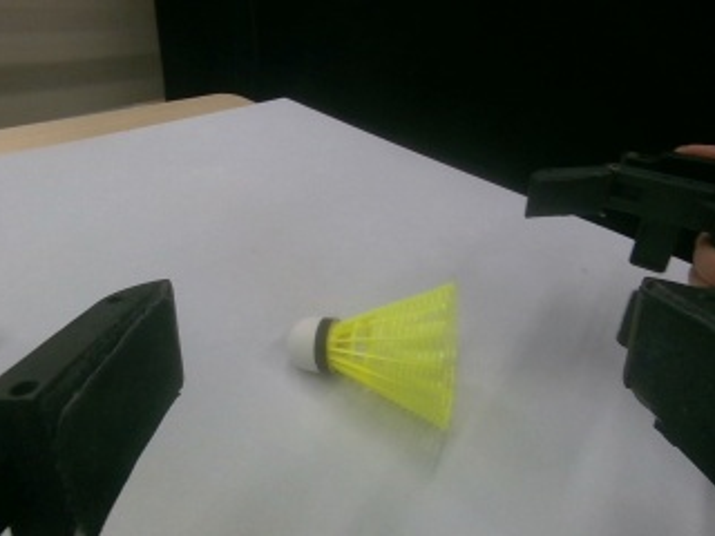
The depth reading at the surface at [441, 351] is 194 mm.
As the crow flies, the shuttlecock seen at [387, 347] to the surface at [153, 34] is 1771 mm.
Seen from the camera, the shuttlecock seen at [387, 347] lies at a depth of 208 mm.
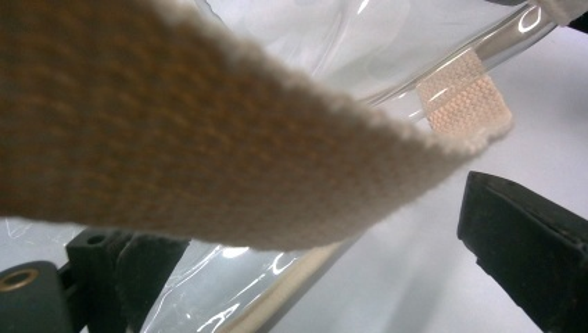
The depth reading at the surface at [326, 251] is 162 mm.
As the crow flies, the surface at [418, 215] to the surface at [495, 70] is 250 mm.
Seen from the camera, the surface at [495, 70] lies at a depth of 336 mm.
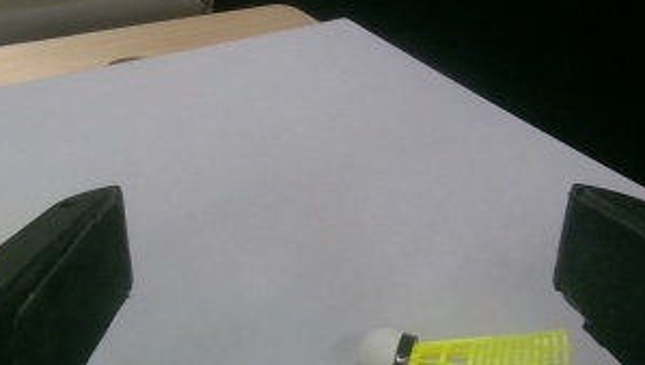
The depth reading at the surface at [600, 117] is 666 mm.
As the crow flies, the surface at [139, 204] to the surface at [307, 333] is 124 mm.
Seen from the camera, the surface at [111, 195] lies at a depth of 80 mm.
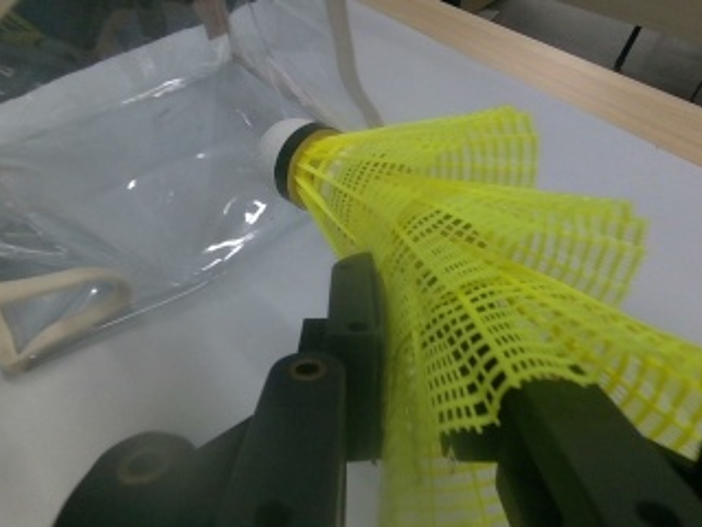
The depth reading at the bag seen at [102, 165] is 335 mm.
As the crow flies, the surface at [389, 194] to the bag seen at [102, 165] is 302 mm.
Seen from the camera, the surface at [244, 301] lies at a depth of 257 mm.
